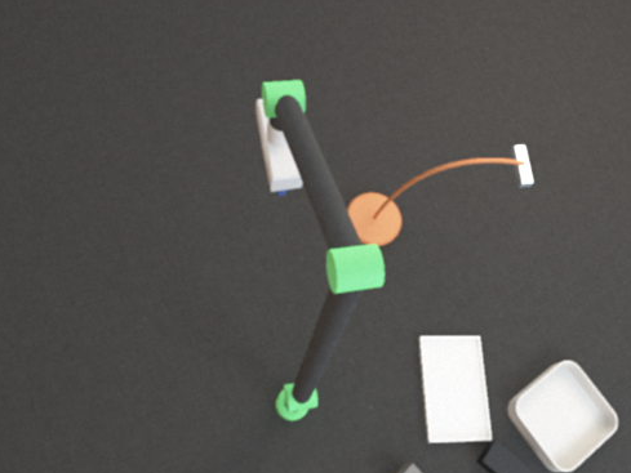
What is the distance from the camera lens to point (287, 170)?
1134mm

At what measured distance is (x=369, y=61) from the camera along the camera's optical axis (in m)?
1.822

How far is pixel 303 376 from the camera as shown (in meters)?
1.167

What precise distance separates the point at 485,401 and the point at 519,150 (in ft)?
1.891

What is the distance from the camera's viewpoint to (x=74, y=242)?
1.527m

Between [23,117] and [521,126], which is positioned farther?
[521,126]

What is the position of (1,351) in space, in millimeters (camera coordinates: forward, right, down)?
(1425, -651, 239)

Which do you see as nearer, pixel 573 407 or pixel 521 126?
pixel 573 407

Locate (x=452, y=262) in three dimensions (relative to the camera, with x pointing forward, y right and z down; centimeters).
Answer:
(165.1, 34.0, 6.4)

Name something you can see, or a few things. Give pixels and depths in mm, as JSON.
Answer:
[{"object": "box", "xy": [503, 465], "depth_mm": 1456}, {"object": "tray", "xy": [563, 416], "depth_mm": 1553}]

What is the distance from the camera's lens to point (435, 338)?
1.561 meters

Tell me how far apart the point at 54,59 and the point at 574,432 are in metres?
1.540

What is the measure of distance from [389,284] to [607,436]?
1.989ft

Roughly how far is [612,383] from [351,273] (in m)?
1.116

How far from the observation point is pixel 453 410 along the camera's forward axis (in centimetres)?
152.0

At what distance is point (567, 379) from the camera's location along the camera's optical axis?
158.7 centimetres

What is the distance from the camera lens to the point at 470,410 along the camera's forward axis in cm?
152.5

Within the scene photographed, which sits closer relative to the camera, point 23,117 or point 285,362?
point 285,362
